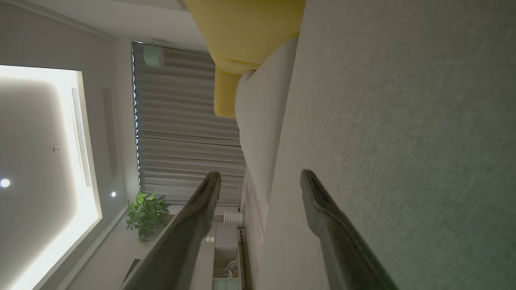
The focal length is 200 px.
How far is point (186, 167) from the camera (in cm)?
394.7
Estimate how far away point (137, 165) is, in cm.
377.5
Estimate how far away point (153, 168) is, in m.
3.885
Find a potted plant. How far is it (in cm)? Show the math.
Pixel: (147, 218)
Opposite edges: (131, 229), (165, 197)
Apparent size = √((165 − 131)² + (229 − 197)²) = 47 px
Actual size ≈ 73.8 cm
Distance from the camera = focal length × actual size / apparent size = 200 × 73.8 / 47 = 314.0 cm
